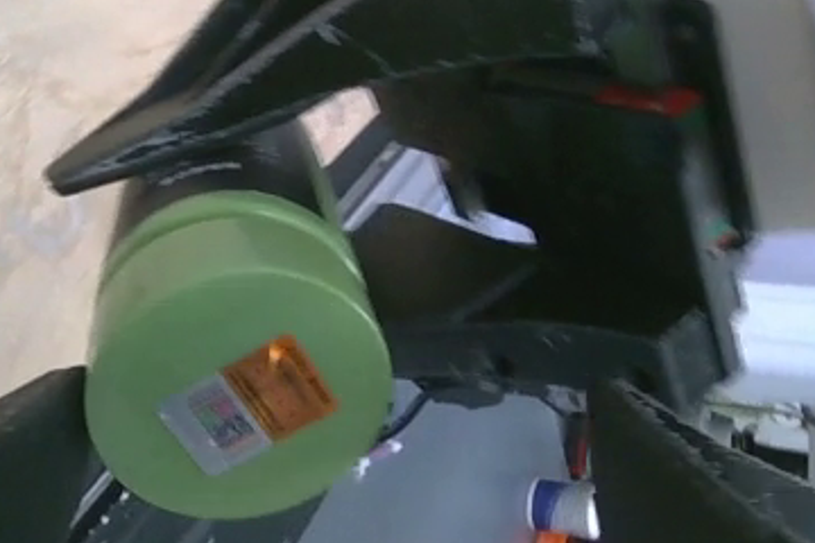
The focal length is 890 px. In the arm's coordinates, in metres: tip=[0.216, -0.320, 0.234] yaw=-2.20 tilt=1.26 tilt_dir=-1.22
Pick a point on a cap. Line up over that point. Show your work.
Cap: pixel (238, 369)
Where the gripper would land: (334, 383)
Gap right in the picture: about -0.015 m
Gap up in the picture: about 0.003 m
Picture right, in the arm's axes = (cos(yaw), sin(yaw)) = (cos(-2.20), sin(-2.20)) = (-0.589, -0.808)
Picture up, in the arm's axes = (-sin(yaw), cos(yaw)) = (0.808, -0.589)
Move = gap right * picture right + gap up * picture up = -0.015 * (-0.589, -0.808) + 0.003 * (0.808, -0.589) = (0.011, 0.010) m
Target = tip + move = (0.216, -0.320) + (0.011, 0.010) = (0.227, -0.310) m
Length of the move = sqrt(0.011^2 + 0.010^2) = 0.015 m
Lined up before the move (within 0.02 m)? 0.015 < 0.02, so yes
